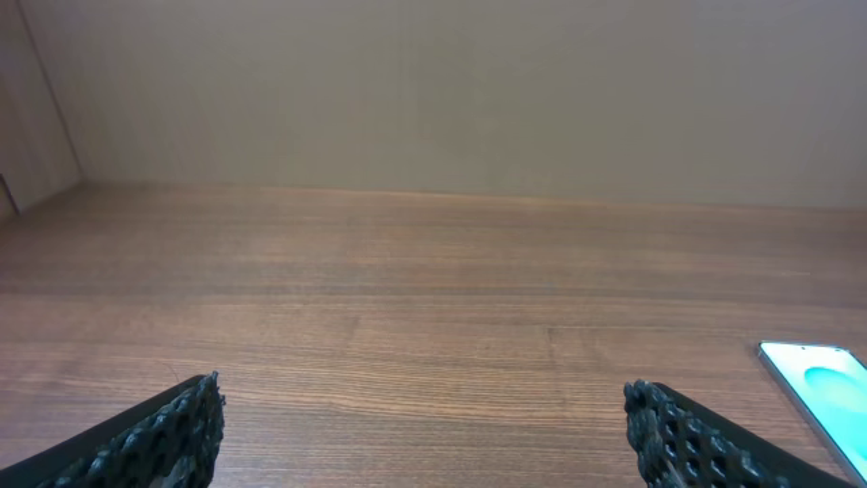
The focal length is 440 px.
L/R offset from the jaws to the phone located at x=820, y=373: 296 mm to the right
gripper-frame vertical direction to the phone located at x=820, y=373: down
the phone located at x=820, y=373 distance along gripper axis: 186 mm
